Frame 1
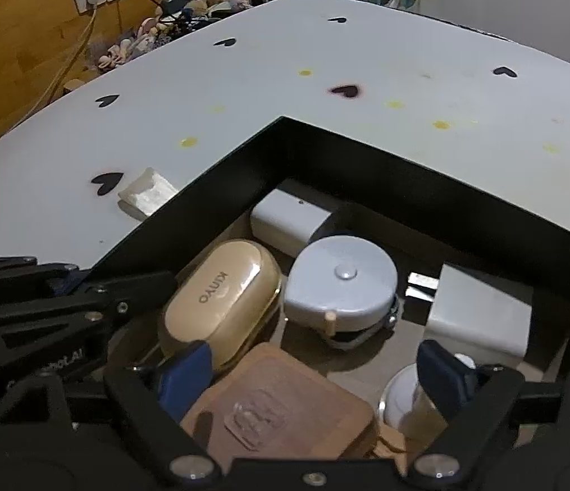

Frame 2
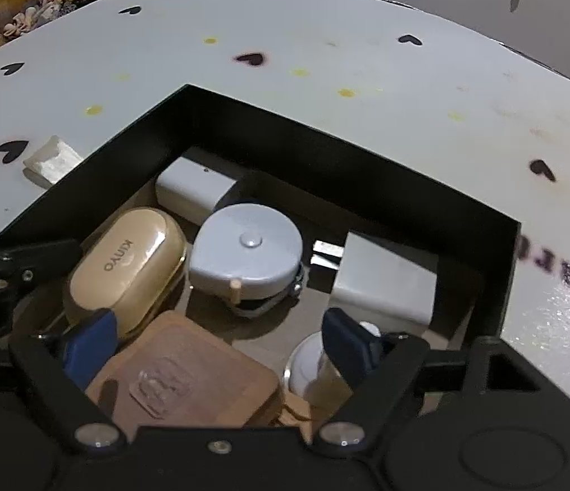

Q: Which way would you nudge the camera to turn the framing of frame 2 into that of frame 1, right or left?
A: left
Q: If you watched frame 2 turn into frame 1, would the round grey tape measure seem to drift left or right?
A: right
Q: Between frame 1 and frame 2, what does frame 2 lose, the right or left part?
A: left
